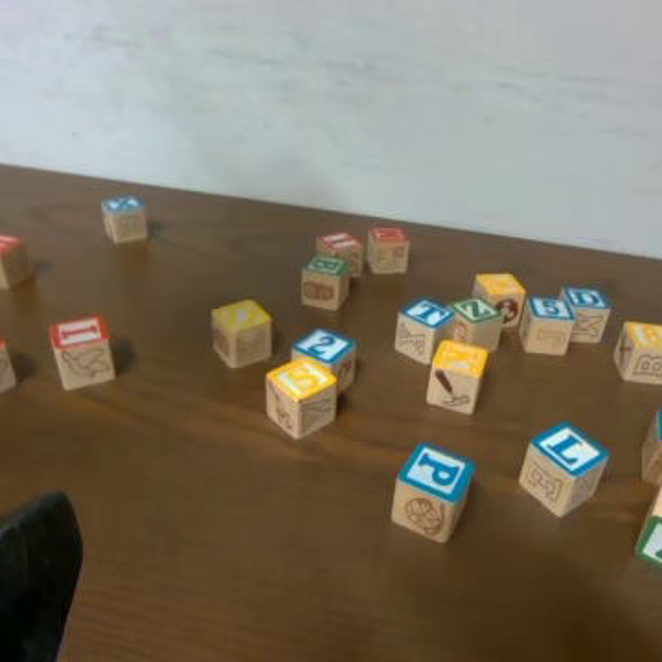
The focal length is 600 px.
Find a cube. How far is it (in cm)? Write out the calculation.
Pixel: (431, 490)
Edges: (415, 530), (446, 453)
Size in pixels = sqrt((446 - 415)**2 + (530 - 453)**2) = 83 px
True size ~ 4.0 cm
Depth = focal length * true size / size in pixels = 600 * 4.0 / 83 = 28.9 cm
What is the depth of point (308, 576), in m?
0.27
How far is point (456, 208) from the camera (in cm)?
60.7
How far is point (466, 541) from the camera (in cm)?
29.4
